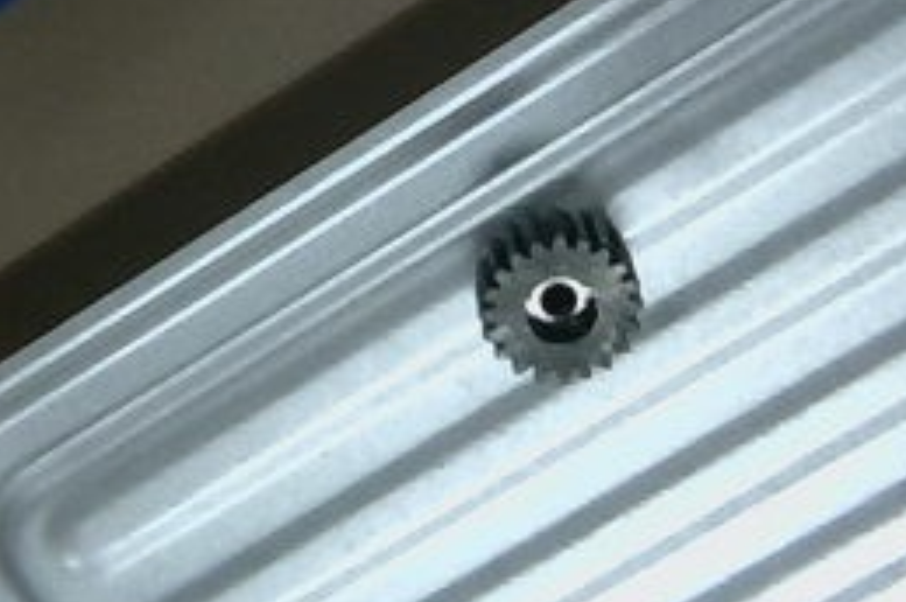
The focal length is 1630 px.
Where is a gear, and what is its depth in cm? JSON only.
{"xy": [557, 285], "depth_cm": 21.6}
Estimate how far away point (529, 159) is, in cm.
22.2
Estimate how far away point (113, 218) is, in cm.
22.9
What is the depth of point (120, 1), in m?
0.224
